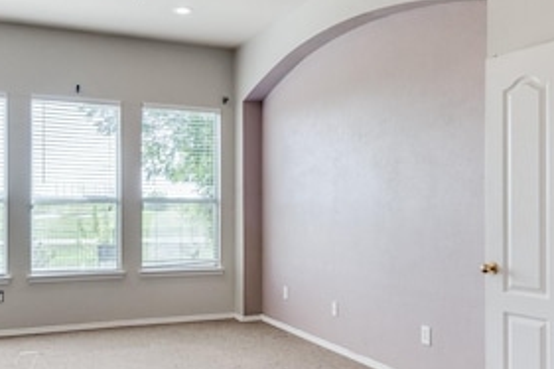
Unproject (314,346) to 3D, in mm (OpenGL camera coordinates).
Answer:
(324, -1487, -5258)

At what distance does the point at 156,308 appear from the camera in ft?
19.9

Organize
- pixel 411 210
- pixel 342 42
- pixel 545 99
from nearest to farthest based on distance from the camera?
pixel 545 99 → pixel 411 210 → pixel 342 42

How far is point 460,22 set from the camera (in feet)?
12.6

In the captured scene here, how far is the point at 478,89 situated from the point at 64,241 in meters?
4.09

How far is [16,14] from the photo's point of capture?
5251 mm

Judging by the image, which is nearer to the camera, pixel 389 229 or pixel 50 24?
pixel 389 229

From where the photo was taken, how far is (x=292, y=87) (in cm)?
584

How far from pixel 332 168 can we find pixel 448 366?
78.2 inches

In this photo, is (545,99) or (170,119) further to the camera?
(170,119)

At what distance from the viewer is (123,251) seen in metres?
5.91

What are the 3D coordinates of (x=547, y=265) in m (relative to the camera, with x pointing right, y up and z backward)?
(1.30, -0.40, -2.92)

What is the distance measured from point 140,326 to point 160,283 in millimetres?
510

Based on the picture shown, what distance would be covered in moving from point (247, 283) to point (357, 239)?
6.33 ft

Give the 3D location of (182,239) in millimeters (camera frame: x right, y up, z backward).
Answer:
(-1071, -619, -6283)

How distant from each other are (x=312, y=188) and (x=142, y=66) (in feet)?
7.46

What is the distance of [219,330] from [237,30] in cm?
308

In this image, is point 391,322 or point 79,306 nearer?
point 391,322

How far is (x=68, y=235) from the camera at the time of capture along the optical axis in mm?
5673

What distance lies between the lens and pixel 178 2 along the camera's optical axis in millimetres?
5040

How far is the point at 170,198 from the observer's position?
623 cm

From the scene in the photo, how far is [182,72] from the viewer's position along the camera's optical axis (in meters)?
6.30

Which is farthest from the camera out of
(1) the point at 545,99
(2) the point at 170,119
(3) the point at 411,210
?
(2) the point at 170,119
